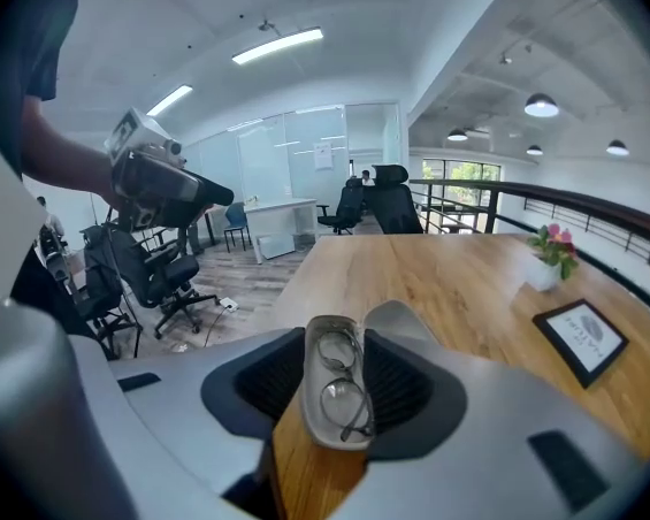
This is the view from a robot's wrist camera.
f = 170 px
> How far does the camera sit from the spot at <259, 145>?
Options: 5.4m | 2.8m | 10.1m
2.8m
> Estimate depth: the spot at <353, 123>.
Options: 11.1m | 5.3m | 2.5m | 23.4m
2.5m
> I want to know how far the spot at <182, 330> is from the camera.
Options: 1.2m | 4.9m | 2.4m | 0.6m
1.2m
> Which of the two, the spot at <247, 327> or the spot at <282, 270>, is further from the camera?
Options: the spot at <247, 327> | the spot at <282, 270>
the spot at <282, 270>
> how far away is the spot at <296, 176> from the camera in this shot
Options: 3.0m | 9.5m | 5.3m
3.0m
> Camera distance of the spot at <278, 291>?
Options: 1.7m | 0.8m
1.7m
